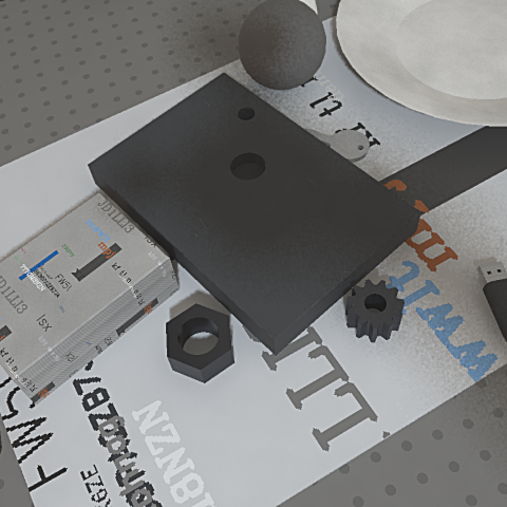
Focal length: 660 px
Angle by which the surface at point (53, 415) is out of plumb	90°
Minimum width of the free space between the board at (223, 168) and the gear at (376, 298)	0.005 m
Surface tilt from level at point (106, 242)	0°
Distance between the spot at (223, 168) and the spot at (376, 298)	0.117 m
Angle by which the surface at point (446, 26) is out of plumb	90°
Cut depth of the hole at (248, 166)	0.009 m
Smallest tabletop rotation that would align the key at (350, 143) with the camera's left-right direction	7°
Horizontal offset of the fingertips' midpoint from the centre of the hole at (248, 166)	0.218 m
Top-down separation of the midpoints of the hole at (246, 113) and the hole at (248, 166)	0.042 m
